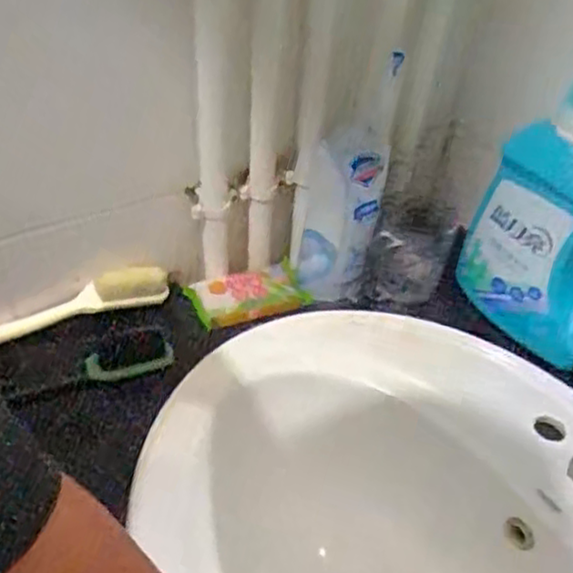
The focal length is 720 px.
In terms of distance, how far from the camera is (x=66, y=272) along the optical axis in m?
0.71

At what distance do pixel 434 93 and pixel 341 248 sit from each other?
216 mm

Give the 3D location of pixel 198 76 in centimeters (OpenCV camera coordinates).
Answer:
(-8.2, -19.5, 66.7)

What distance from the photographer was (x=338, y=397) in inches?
26.82

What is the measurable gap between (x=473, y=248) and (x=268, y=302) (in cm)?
21.8

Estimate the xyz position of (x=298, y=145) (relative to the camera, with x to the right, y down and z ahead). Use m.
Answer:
(0.011, -0.137, 0.705)

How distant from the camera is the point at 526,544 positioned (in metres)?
0.61

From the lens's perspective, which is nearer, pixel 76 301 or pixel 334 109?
pixel 76 301

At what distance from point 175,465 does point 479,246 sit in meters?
0.37

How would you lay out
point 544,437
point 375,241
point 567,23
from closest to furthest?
1. point 567,23
2. point 544,437
3. point 375,241

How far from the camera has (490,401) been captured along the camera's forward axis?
67.9cm

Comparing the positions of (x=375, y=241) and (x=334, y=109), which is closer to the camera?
(x=375, y=241)

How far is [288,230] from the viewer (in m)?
0.79

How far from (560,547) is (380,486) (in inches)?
6.02

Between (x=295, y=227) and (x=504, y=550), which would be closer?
(x=504, y=550)

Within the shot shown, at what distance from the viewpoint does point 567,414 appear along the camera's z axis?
660 millimetres

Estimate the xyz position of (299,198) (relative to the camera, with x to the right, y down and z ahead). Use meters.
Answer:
(0.013, -0.091, 0.746)

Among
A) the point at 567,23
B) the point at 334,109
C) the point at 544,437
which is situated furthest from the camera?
the point at 334,109

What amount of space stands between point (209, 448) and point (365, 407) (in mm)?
151

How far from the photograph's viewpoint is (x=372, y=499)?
0.65 metres

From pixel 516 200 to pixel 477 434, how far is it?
21.8 cm

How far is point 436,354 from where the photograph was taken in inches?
28.22

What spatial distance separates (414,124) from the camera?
0.88 m
